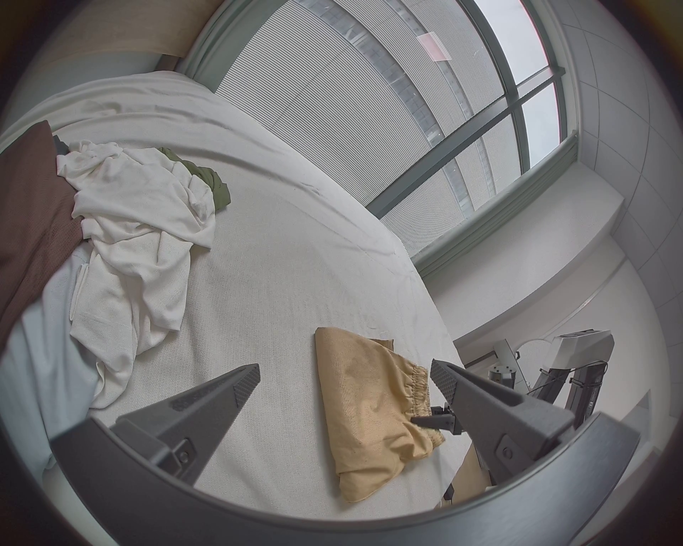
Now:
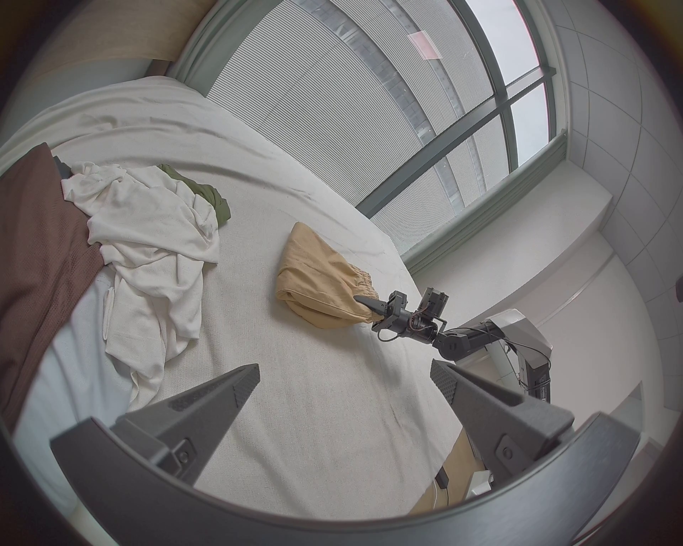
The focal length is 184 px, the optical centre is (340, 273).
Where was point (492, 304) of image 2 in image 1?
[504, 310]
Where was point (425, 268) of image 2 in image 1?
[436, 271]
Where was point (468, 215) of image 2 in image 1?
[480, 217]
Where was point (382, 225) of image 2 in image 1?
[391, 227]
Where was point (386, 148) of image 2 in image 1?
[396, 147]
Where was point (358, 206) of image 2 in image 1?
[367, 206]
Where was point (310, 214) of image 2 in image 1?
[317, 208]
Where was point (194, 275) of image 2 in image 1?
[178, 255]
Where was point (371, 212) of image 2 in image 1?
[380, 213]
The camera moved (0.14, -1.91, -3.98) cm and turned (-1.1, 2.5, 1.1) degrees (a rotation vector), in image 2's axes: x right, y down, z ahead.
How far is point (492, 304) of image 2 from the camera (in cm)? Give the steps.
Same point in image 1: (504, 310)
Lens distortion: too large to triangulate
Estimated depth ≈ 152.4 cm
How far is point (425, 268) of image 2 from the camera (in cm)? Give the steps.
Same point in image 1: (436, 271)
Lens distortion: small
With the camera's turn undone = (436, 271) rotated by (1.1, -2.5, -1.1) degrees = (426, 266)
Disparity in y = 266 - 268 = -2 px, too small to triangulate
Estimated depth ≈ 201.3 cm
